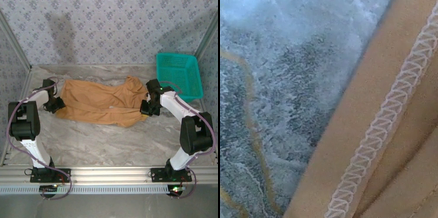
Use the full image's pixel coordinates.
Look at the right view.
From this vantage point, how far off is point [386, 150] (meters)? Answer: Point [386, 150] sits about 0.092 meters away.
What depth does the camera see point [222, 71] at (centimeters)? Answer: Close to 8.5 centimeters.
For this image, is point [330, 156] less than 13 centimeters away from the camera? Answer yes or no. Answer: yes
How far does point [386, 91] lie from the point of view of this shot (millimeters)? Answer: Close to 90 millimeters.
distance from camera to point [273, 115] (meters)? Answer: 0.089 meters.
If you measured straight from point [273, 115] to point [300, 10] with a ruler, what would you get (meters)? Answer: Somewhere around 0.027 meters.
